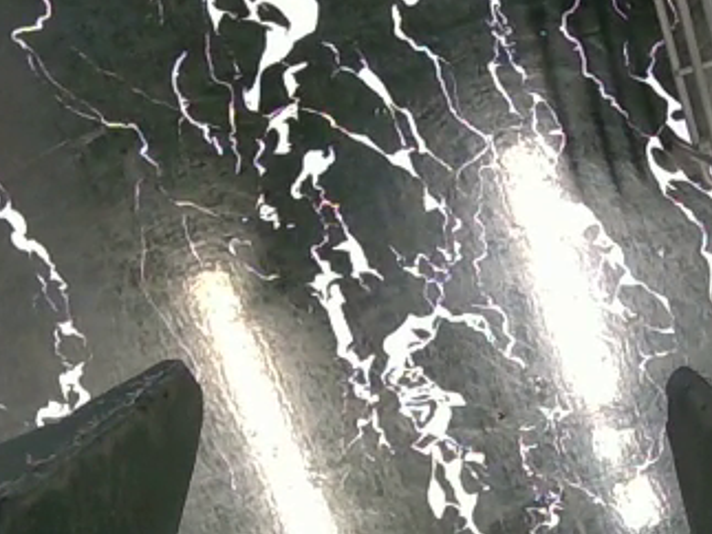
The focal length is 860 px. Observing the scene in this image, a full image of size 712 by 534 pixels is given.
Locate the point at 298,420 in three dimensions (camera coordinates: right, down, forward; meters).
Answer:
(-0.022, 0.061, 0.349)

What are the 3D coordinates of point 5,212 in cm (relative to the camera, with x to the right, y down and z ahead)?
(-13.1, -2.0, 33.8)

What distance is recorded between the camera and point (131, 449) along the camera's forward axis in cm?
11.8

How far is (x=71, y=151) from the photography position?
33.7 centimetres

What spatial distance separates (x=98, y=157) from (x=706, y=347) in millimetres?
258

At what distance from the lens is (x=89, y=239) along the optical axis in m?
0.340

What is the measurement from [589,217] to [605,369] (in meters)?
0.064

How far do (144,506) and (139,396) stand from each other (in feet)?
0.050

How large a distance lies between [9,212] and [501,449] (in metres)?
0.214

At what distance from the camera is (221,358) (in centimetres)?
34.6

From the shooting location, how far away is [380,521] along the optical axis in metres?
0.354

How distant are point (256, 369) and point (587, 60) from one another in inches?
7.15

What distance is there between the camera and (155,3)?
1.093 feet

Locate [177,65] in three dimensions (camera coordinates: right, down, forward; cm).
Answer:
(-6.7, -7.7, 33.5)

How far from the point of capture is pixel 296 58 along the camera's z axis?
1.104ft

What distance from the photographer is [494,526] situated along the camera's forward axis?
356mm

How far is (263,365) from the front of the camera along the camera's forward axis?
34.7 cm

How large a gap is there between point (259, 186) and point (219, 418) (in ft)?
0.305
